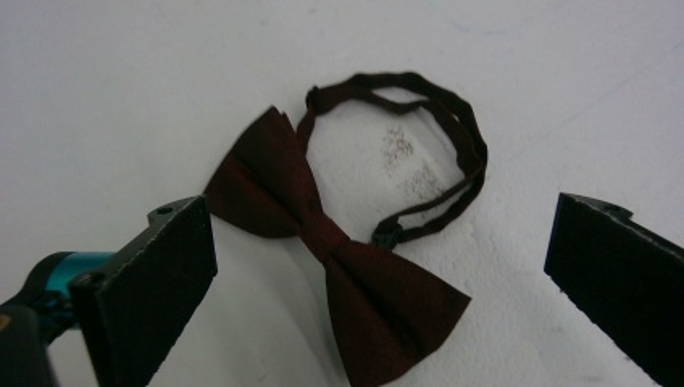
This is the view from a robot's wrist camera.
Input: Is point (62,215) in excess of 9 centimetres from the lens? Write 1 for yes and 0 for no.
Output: 1
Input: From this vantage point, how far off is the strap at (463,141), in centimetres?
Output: Looks like 18.5 centimetres.
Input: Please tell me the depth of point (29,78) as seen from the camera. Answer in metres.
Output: 0.185 metres or so.
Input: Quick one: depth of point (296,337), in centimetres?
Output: About 14.7 centimetres.
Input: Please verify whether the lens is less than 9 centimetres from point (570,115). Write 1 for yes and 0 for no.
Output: 0
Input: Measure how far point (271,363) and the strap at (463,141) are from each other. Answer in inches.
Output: They're about 5.5 inches apart.
